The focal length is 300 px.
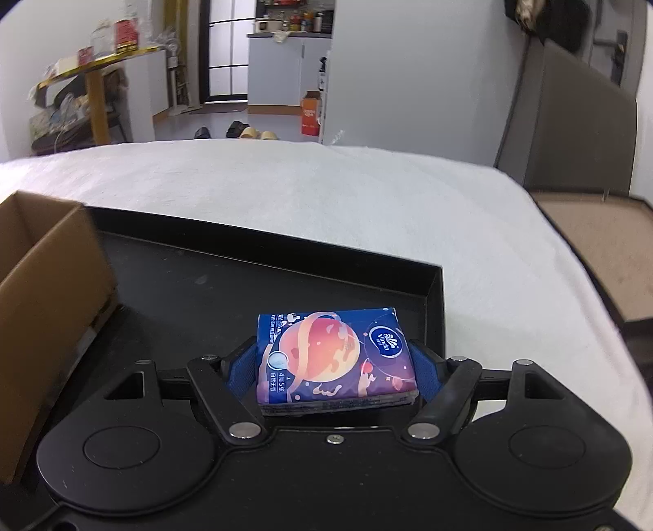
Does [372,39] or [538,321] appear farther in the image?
[372,39]

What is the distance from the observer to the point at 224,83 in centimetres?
257.2

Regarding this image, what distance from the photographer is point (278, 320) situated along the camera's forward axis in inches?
5.20

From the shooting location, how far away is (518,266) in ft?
0.95

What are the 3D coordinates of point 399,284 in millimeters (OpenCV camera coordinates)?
(51, 12, 237)

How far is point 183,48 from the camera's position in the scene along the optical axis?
2.18 m

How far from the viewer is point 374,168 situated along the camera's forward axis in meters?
0.46

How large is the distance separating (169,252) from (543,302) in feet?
1.20

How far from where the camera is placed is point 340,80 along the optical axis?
1.20 m

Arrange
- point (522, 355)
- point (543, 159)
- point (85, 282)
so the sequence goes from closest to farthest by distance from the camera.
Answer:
point (85, 282)
point (522, 355)
point (543, 159)

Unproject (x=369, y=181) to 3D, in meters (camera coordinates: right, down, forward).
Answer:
(0.049, -0.124, 0.419)

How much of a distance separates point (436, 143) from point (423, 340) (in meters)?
1.41

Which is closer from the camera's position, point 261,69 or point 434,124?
point 434,124

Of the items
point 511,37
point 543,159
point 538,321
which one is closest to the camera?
point 538,321

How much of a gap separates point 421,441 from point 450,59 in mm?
1505

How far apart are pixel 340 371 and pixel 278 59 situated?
8.652 ft

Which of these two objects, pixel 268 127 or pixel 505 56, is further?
pixel 268 127

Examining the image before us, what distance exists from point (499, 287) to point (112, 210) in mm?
406

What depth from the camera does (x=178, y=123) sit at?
2.15 metres

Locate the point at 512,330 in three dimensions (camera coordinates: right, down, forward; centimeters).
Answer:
(15.0, 5.1, 22.2)

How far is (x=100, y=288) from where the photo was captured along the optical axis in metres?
0.17

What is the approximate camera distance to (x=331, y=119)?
4.330ft

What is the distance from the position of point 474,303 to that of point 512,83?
1446mm
